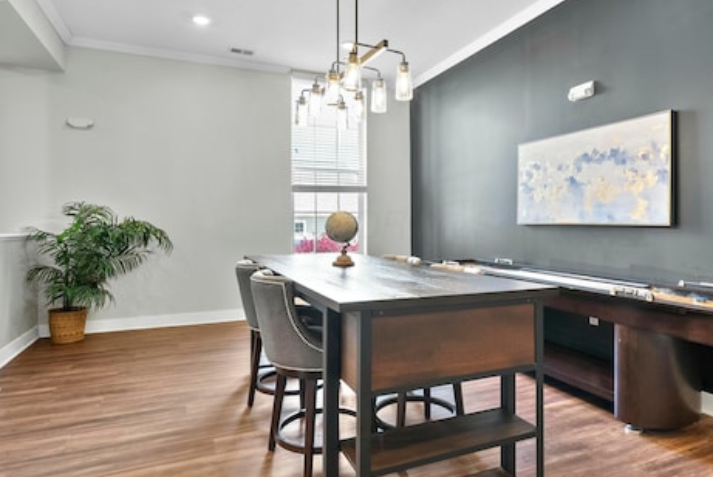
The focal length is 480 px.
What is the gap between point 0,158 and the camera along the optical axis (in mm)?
4931

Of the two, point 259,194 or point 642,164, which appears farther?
point 259,194

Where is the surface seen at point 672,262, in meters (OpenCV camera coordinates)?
(2.00, 0.15, 2.88)

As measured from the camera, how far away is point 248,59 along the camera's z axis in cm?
563

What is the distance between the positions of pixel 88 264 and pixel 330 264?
297 centimetres

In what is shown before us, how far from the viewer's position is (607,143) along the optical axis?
129 inches

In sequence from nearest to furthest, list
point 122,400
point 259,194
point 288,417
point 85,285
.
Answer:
point 288,417, point 122,400, point 85,285, point 259,194

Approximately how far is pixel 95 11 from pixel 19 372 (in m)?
3.11

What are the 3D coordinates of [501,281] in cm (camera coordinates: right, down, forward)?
(68, 20, 219)

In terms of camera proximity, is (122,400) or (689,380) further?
(122,400)

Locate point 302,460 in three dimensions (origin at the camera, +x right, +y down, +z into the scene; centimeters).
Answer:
(-26, 109, 242)

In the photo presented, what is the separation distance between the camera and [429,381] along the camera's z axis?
1.72 meters

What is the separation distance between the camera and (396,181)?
6.45 meters

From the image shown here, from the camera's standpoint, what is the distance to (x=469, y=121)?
509 centimetres

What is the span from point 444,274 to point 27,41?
4.14 meters

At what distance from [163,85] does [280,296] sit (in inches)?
164

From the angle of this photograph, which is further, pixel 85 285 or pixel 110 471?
pixel 85 285

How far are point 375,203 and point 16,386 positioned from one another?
4.10 meters

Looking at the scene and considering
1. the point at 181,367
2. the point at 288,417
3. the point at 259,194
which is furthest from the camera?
the point at 259,194

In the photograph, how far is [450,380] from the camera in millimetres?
1760

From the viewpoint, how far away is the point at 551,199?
12.6ft

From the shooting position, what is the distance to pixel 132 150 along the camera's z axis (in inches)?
212

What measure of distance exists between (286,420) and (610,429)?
5.90ft
